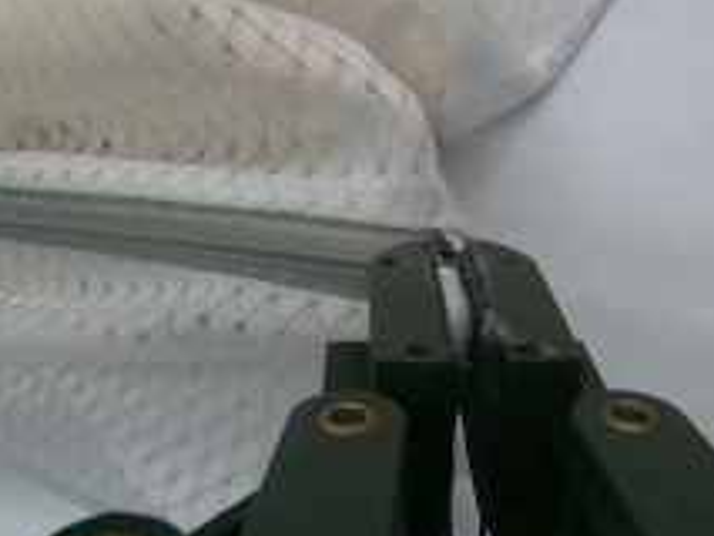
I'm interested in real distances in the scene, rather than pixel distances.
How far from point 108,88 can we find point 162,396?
59 mm

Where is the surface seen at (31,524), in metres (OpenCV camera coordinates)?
(-0.072, 0.057, 0.166)

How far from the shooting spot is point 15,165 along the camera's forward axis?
0.471 feet

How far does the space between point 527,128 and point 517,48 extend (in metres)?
0.025

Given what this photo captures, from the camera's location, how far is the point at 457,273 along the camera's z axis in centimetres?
10.1

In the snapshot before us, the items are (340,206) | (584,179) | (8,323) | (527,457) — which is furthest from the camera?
(584,179)

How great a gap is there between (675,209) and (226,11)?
112 mm

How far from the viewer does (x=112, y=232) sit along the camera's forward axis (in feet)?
0.459

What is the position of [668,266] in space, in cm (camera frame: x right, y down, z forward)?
(7.1, 0.0, 16.1)

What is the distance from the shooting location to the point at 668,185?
0.574 feet

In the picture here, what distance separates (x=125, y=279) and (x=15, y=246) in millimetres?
33

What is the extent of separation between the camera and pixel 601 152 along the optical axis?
0.188 m

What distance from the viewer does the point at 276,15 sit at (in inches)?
5.09

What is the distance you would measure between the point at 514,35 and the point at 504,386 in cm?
16.2

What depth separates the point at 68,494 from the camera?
0.164 m

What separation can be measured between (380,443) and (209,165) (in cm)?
8.6

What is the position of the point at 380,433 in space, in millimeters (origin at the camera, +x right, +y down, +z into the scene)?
(2, 15, 68)

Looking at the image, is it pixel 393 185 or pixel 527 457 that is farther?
pixel 393 185

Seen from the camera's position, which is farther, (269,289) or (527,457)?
(269,289)

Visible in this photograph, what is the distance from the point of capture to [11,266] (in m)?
0.161

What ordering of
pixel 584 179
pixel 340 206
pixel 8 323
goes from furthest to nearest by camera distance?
pixel 584 179, pixel 8 323, pixel 340 206

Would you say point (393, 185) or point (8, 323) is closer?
point (393, 185)

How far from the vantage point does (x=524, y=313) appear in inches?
3.31
